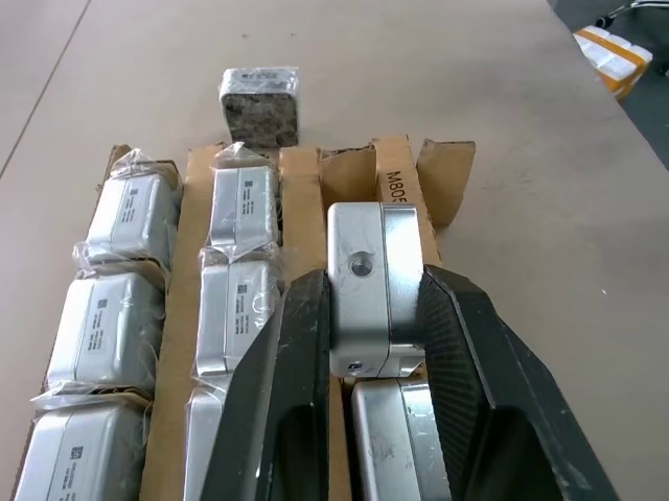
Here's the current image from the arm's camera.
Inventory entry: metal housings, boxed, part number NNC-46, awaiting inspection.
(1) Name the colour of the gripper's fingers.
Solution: Black
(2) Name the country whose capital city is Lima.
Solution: Peru
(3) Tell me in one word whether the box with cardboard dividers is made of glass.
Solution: No
(4) How far is pixel x=295, y=30 located from the point at x=390, y=188, in meters?
Solution: 0.192 m.
(5) Say the depth of pixel x=476, y=339. Answer in meters.
Solution: 0.068 m.
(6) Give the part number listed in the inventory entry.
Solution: NNC-46
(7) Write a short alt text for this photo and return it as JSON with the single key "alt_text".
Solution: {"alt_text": "A black gripper holds a silver metal block above a cardboard box of similar blocks, some wrapped in clear plastic."}
